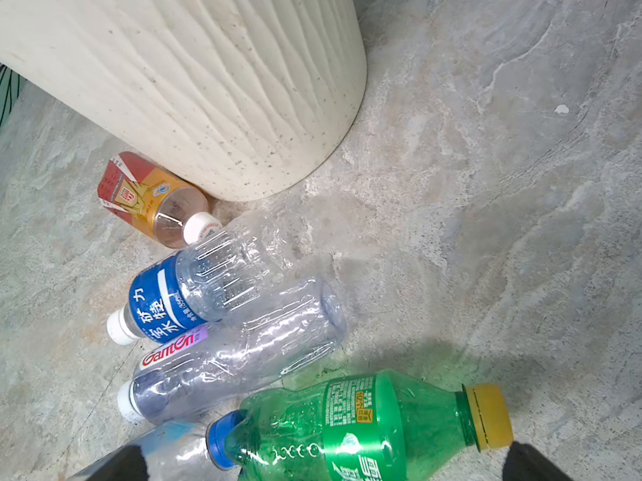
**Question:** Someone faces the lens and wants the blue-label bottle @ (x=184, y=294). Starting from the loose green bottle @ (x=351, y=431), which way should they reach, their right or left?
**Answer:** Right

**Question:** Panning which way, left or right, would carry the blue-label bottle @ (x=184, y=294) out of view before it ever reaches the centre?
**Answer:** Right

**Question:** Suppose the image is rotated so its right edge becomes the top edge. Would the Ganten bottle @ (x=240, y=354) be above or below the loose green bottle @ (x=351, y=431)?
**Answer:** Below

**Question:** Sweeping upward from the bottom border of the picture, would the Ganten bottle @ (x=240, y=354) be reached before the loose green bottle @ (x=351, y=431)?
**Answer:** No

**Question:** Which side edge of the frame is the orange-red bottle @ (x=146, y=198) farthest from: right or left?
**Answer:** Right

